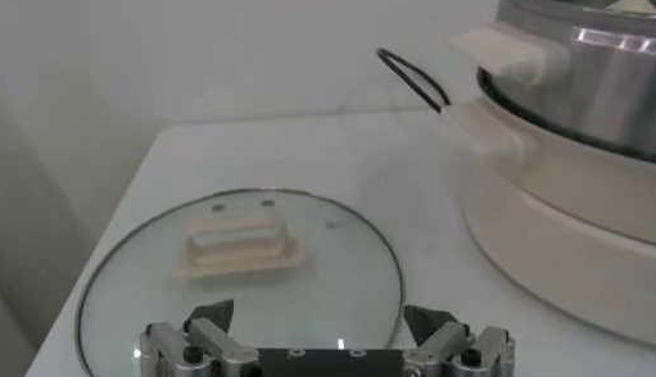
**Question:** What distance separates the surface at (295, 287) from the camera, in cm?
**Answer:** 36.8

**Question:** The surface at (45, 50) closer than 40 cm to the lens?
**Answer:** No.

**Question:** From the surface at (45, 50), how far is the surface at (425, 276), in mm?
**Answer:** 582

